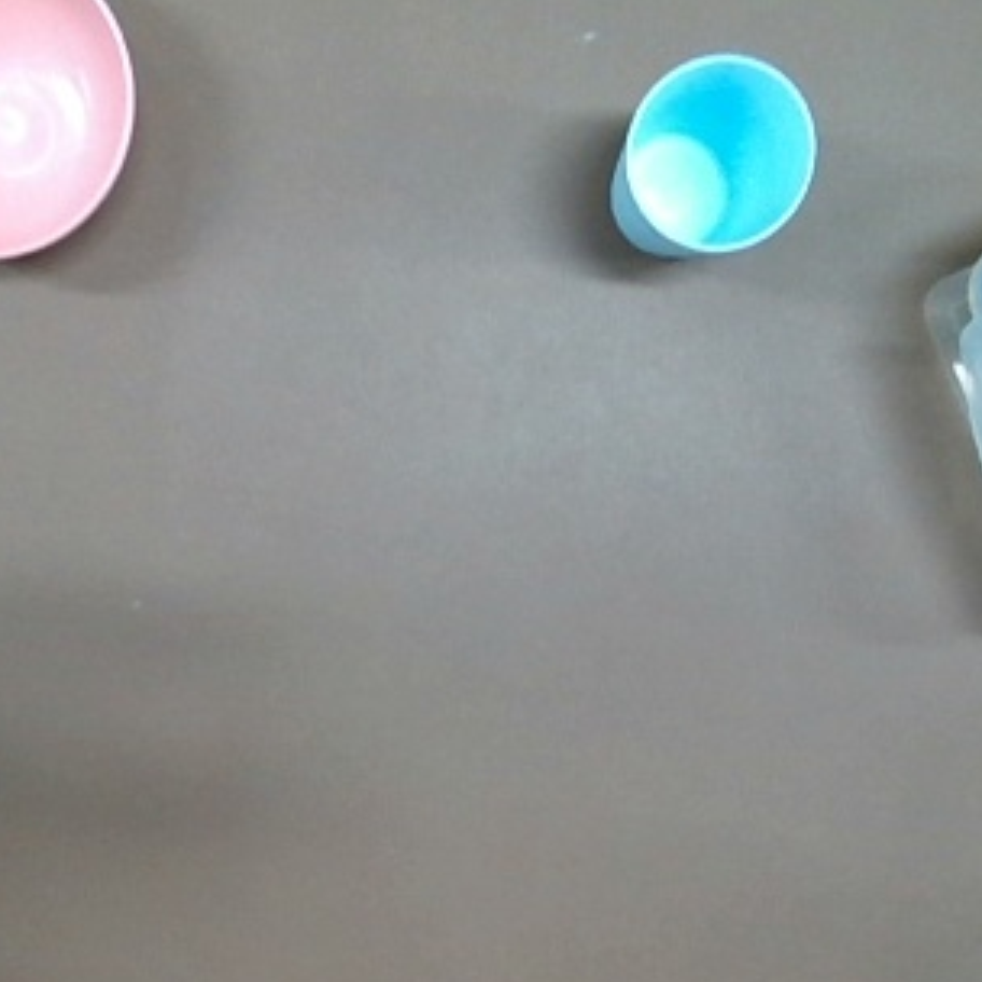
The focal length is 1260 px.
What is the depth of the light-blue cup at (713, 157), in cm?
53.1
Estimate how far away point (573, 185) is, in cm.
57.9
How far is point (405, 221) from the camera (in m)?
0.583
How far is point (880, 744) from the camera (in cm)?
62.3
